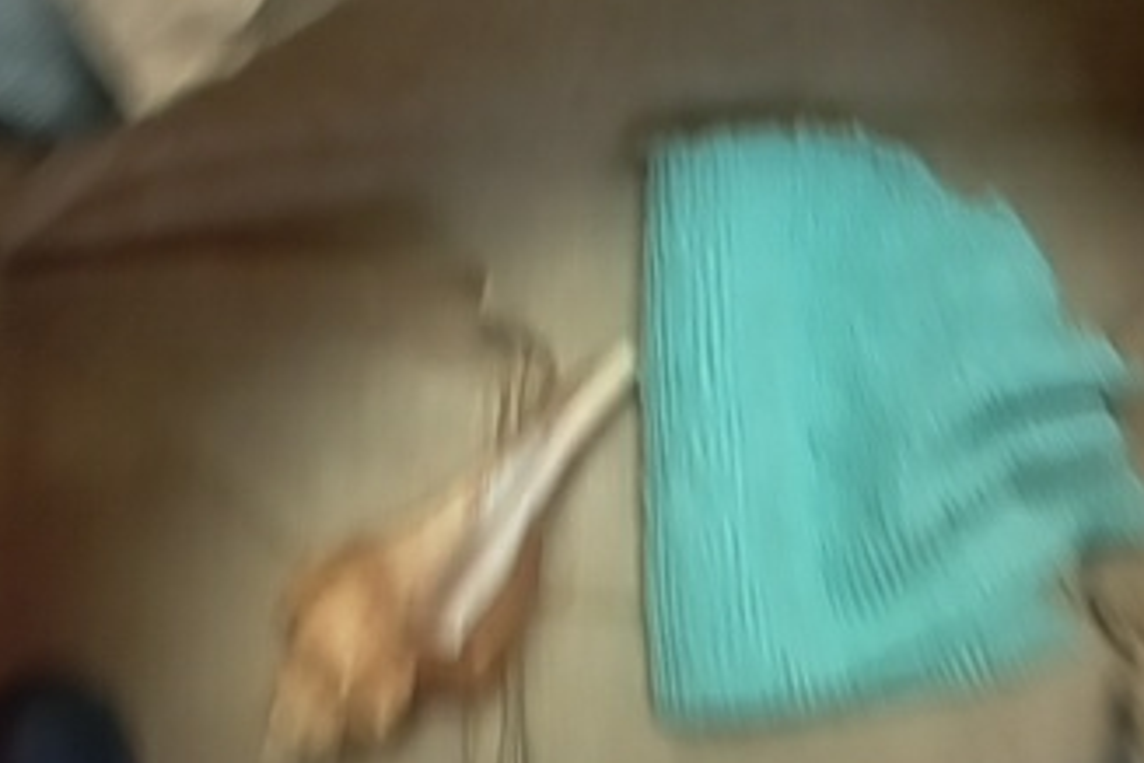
Query: Judging by the image, how wide do you think the blue cloth is?
Result: 7.5 cm.
Query: Camera distance of the blue cloth?
Result: 18.4 cm.
